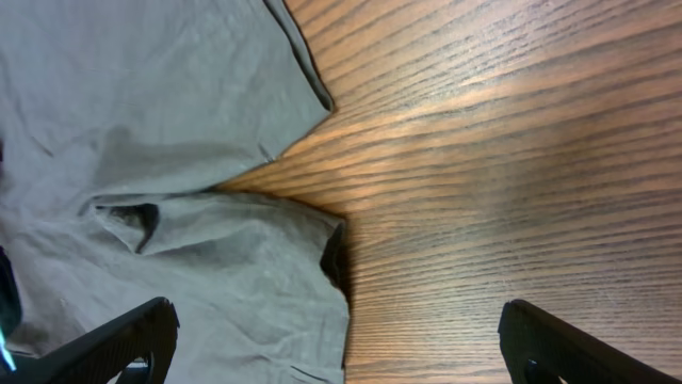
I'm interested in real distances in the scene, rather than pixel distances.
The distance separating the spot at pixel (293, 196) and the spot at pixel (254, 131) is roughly 5.2 cm.
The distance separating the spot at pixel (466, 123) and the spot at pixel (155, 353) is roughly 16.1 cm.
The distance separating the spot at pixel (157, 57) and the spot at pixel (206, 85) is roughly 5.1 cm.
